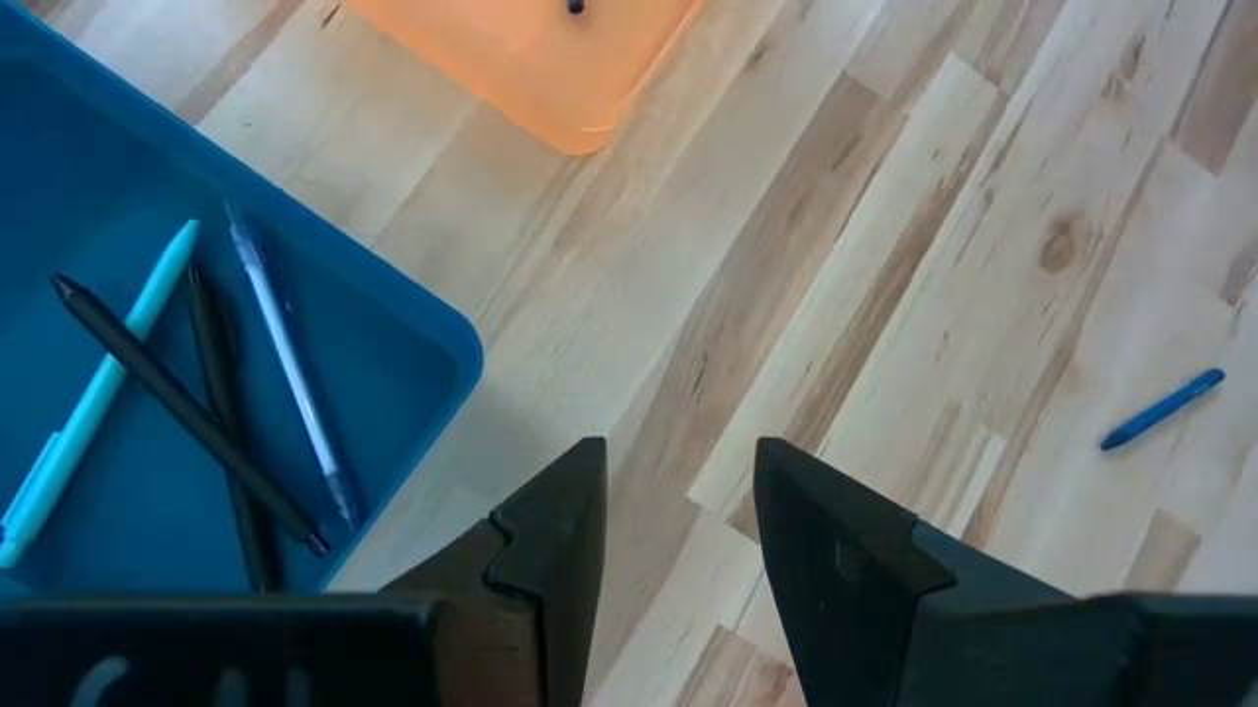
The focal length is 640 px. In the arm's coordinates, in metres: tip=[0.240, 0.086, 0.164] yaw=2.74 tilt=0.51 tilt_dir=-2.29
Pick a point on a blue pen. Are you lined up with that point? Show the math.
Blue pen: at (1160, 411)
Going straight down, the gripper lands at: (586, 455)
Error right in the picture ~ 0.313 m
Error up in the picture ~ 0.022 m
Picture right, in the arm's axes = (cos(yaw), sin(yaw)) = (cos(2.74), sin(2.74)) = (-0.920, 0.391)
Picture up, in the arm's axes = (-sin(yaw), cos(yaw)) = (-0.391, -0.920)
Move = error right * picture right + error up * picture up = 0.313 * (-0.920, 0.391) + 0.022 * (-0.391, -0.920) = (-0.297, 0.102) m
Goal = tip + move = (0.240, 0.086) + (-0.297, 0.102) = (-0.057, 0.188) m
Length of the move = sqrt((-0.297)**2 + 0.102**2) = 0.314 m
Lined up (within 0.02 m)? 0.314 >= 0.02, so no
